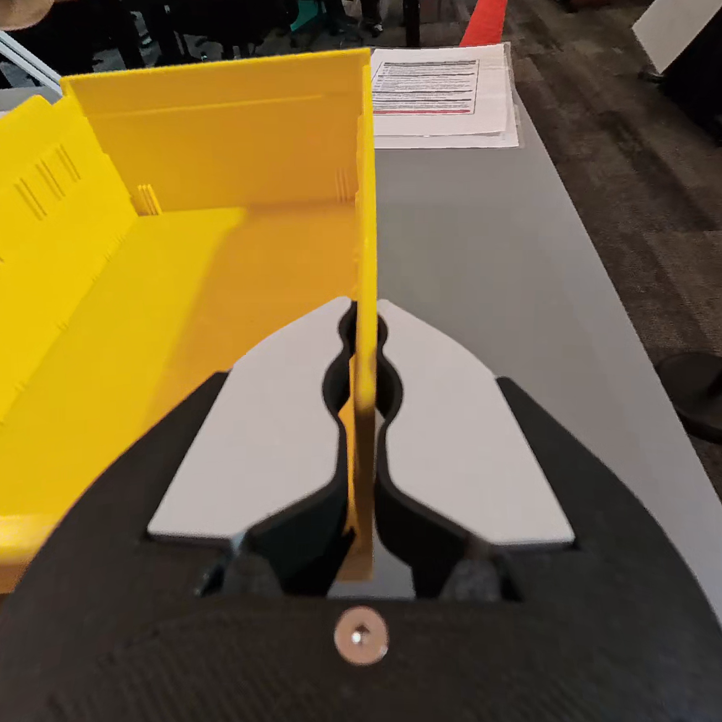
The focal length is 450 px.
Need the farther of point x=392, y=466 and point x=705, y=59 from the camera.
point x=705, y=59
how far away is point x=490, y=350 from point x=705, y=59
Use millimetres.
2487 mm
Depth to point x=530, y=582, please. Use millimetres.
63 mm
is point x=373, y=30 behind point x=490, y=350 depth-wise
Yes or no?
yes
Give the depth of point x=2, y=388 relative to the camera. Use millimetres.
229 mm
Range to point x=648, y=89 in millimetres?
2148 mm
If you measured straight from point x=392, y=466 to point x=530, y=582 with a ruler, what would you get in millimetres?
26 mm
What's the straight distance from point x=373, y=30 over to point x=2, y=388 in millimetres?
4046 mm
